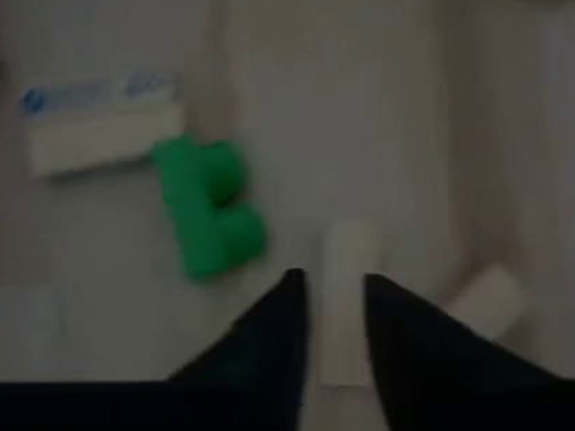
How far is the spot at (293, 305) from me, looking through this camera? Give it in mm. 85
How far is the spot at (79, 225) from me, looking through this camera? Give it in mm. 230
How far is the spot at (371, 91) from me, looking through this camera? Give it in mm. 245
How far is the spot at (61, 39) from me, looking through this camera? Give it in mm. 247
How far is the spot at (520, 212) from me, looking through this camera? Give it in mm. 233
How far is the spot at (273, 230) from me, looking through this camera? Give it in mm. 231
